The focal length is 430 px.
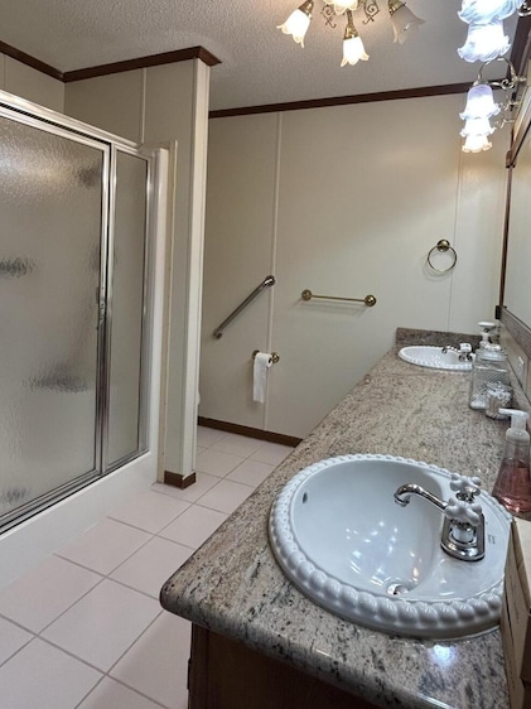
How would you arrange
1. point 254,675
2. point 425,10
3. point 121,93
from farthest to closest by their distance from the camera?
1. point 121,93
2. point 425,10
3. point 254,675

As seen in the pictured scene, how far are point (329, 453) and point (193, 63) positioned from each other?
197 centimetres

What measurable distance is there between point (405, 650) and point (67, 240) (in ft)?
5.96

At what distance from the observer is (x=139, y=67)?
2063 mm

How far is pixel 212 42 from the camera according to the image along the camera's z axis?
1.84 metres

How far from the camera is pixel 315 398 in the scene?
290cm

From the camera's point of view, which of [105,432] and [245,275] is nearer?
[105,432]

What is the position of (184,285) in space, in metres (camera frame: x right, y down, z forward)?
(-0.43, -0.39, 2.26)

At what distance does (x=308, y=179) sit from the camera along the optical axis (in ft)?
8.71

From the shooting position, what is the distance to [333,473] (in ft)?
3.16

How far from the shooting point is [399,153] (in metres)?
2.40

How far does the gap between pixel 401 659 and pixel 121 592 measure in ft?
4.80

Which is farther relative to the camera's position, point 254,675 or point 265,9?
point 265,9

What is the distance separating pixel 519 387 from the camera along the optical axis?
1501 millimetres

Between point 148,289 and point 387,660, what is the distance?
6.50 feet

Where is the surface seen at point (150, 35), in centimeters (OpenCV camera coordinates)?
(-55, -152, 180)

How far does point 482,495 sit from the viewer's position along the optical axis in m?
0.86

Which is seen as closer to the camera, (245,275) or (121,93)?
(121,93)

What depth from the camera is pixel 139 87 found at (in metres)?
2.09

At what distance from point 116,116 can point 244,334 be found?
63.1 inches

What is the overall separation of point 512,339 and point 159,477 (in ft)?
6.31

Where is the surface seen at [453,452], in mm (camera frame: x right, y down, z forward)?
(474, 231, 1119)

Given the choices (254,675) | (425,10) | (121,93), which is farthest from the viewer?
(121,93)
